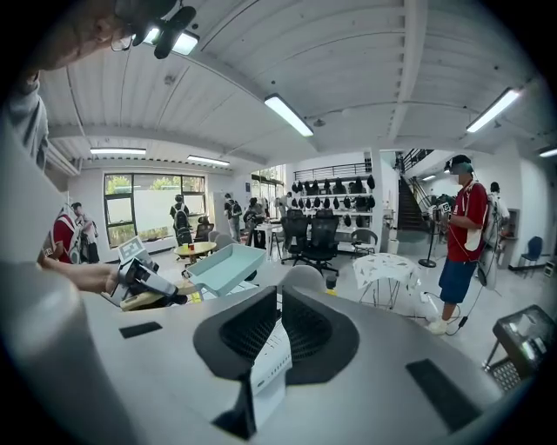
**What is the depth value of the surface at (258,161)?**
4.071 metres

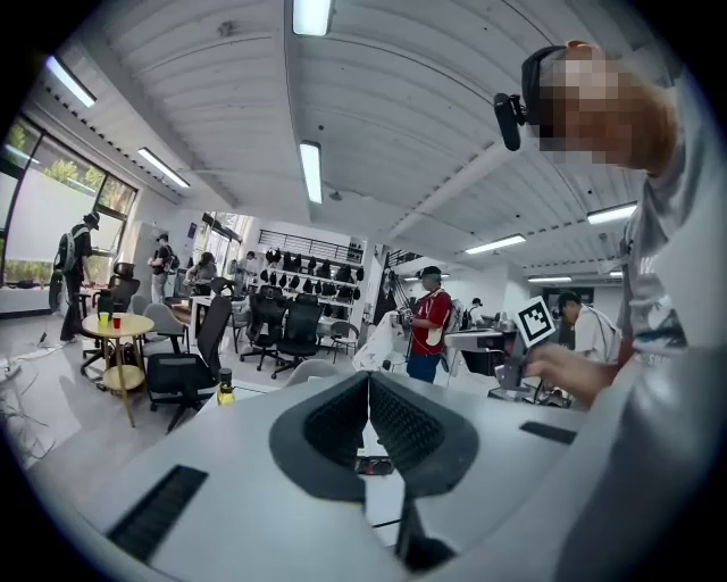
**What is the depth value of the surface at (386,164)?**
1.842 metres

